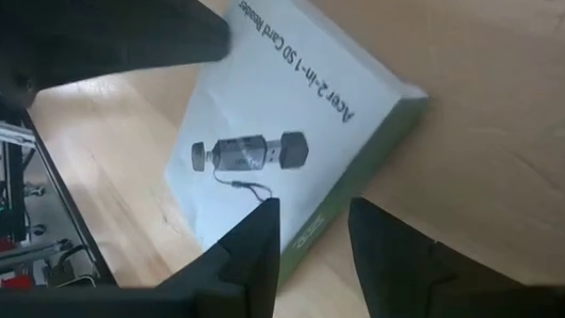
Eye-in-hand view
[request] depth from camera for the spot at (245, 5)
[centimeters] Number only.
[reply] 13.4
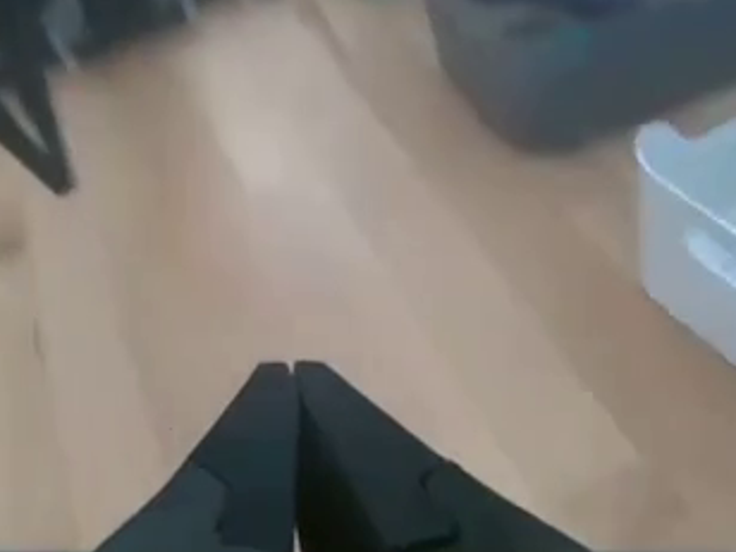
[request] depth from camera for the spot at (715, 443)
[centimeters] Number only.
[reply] 33.4
